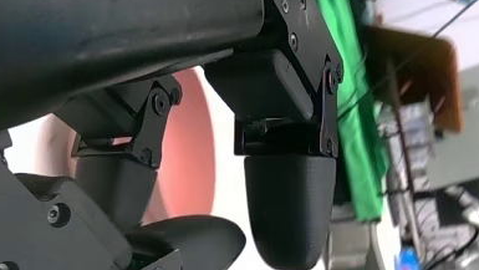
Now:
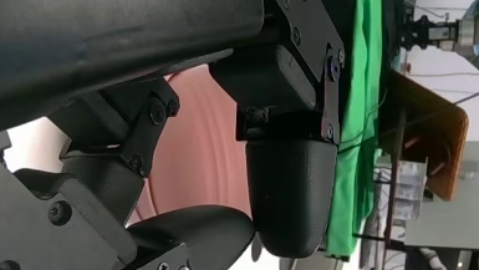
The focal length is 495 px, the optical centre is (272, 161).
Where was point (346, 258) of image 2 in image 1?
[378, 219]
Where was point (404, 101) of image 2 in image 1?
[387, 49]
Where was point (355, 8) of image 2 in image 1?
out of view
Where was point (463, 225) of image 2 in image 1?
out of view
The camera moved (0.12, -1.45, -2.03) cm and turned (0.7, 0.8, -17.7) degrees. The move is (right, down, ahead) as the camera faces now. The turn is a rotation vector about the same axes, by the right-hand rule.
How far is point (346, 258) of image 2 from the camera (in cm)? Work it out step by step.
In image 1: (378, 219)
Lens distortion: small
Without the rotation = (378, 219) rotated by (-0.7, -0.8, 17.7) degrees = (348, 253)
Parallax in y = 253 − 258 = -5 px, too small to triangulate
Depth by eye ≈ 124.3 cm
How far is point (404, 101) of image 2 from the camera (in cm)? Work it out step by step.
In image 1: (387, 49)
Lens distortion: small
Without the rotation = (387, 49) rotated by (-0.7, -0.8, 17.7) degrees = (407, 95)
Parallax in y = 95 − 101 = -6 px, too small to triangulate
Depth by eye ≈ 128.2 cm
